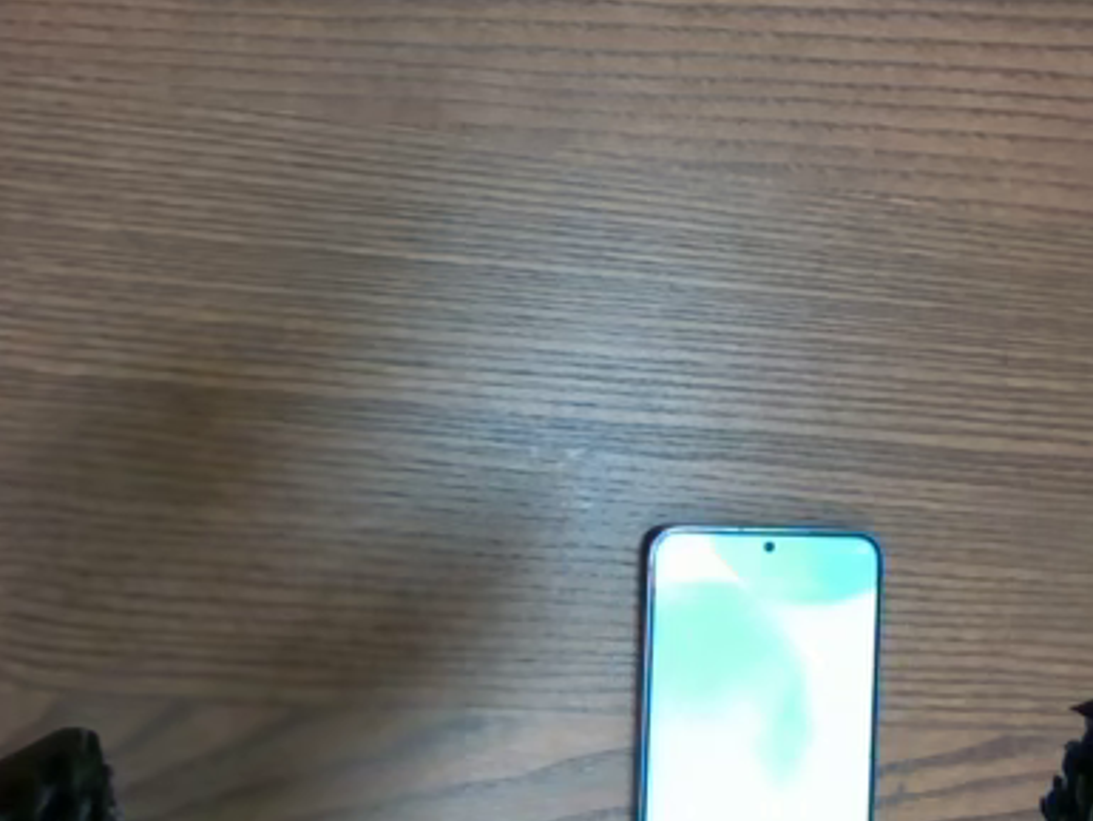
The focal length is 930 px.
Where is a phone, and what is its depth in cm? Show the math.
Location: (762, 595)
Edges: (642, 743), (872, 750)
Span in the image = sqrt((872 - 642)^2 + (750 - 743)^2) = 230 px
Actual span: about 7.4 cm
Distance from the camera = focal length * actual span / span in the image = 930 * 7.4 / 230 = 29.9 cm
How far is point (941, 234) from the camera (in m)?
0.30
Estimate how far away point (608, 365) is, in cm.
28.2
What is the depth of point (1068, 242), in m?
0.31
